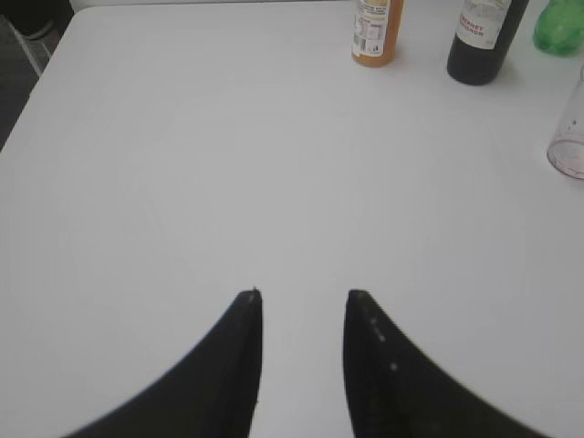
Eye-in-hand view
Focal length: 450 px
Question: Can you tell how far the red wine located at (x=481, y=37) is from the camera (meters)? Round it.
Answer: Approx. 0.46 meters.

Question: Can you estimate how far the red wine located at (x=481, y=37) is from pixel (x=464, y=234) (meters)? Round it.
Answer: Approx. 0.22 meters.

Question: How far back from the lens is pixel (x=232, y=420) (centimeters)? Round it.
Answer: Approx. 8 centimeters.

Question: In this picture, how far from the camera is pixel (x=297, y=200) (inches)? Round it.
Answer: Approx. 16 inches.

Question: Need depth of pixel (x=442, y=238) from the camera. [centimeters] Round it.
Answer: Approx. 39 centimeters.

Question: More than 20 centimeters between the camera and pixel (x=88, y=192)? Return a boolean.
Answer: True

